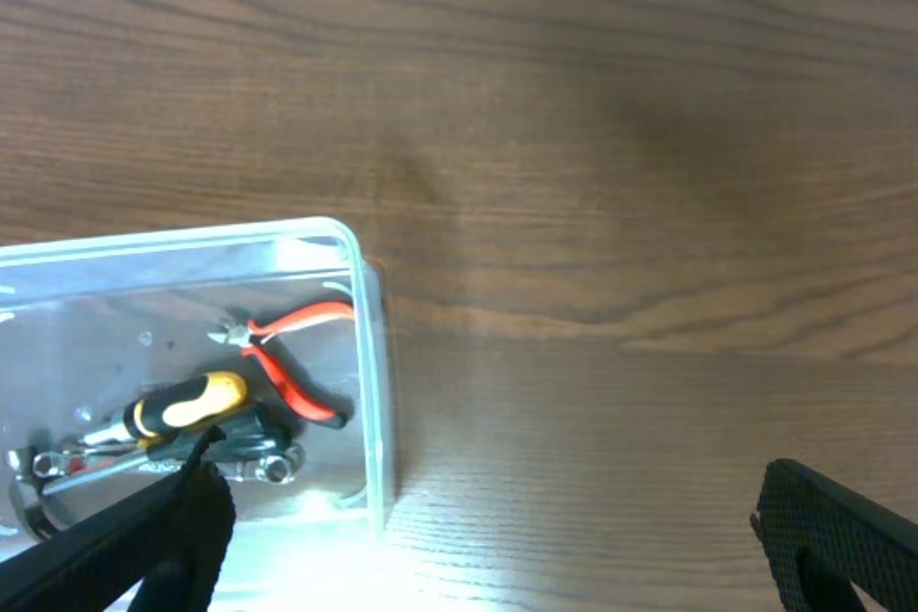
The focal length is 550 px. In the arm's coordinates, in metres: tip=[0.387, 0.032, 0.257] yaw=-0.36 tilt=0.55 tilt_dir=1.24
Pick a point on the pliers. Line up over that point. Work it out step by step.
Pliers: pixel (250, 334)
Where the gripper would land: (499, 407)
Offset right in the image ≈ -0.166 m
Offset up in the image ≈ 0.046 m
Image right, in the arm's axes = (cos(yaw), sin(yaw)) = (cos(-0.36), sin(-0.36)) = (0.936, -0.352)
Image up, in the arm's axes = (-sin(yaw), cos(yaw)) = (0.352, 0.936)
Move = offset right × image right + offset up × image up = -0.166 × (0.936, -0.352) + 0.046 × (0.352, 0.936) = (-0.139, 0.101) m
Target = tip + move = (0.387, 0.032) + (-0.139, 0.101) = (0.248, 0.133) m
Distance to move = √((-0.139)² + 0.101²) = 0.172 m
Lined up already (within 0.02 m)? 0.172 ≥ 0.02, so no
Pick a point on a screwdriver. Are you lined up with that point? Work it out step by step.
Screwdriver: pixel (209, 393)
Where the gripper would land: (499, 407)
Offset right in the image ≈ -0.172 m
Offset up in the image ≈ 0.008 m
Image right, in the arm's axes = (cos(yaw), sin(yaw)) = (cos(-0.36), sin(-0.36)) = (0.936, -0.352)
Image up, in the arm's axes = (-sin(yaw), cos(yaw)) = (0.352, 0.936)
Move = offset right × image right + offset up × image up = -0.172 × (0.936, -0.352) + 0.008 × (0.352, 0.936) = (-0.158, 0.068) m
Target = tip + move = (0.387, 0.032) + (-0.158, 0.068) = (0.229, 0.100) m
Distance to move = √((-0.158)² + 0.068²) = 0.172 m
Lined up (within 0.02 m)? 0.172 ≥ 0.02, so no
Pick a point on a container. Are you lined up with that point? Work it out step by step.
Container: pixel (89, 315)
Where the gripper would land: (499, 407)
Offset right in the image ≈ -0.280 m
Offset up in the image ≈ 0.058 m
Image right, in the arm's axes = (cos(yaw), sin(yaw)) = (cos(-0.36), sin(-0.36)) = (0.936, -0.352)
Image up, in the arm's axes = (-sin(yaw), cos(yaw)) = (0.352, 0.936)
Move = offset right × image right + offset up × image up = -0.280 × (0.936, -0.352) + 0.058 × (0.352, 0.936) = (-0.242, 0.153) m
Target = tip + move = (0.387, 0.032) + (-0.242, 0.153) = (0.145, 0.185) m
Distance to move = √((-0.242)² + 0.153²) = 0.286 m
Lined up (within 0.02 m)? 0.286 ≥ 0.02, so no
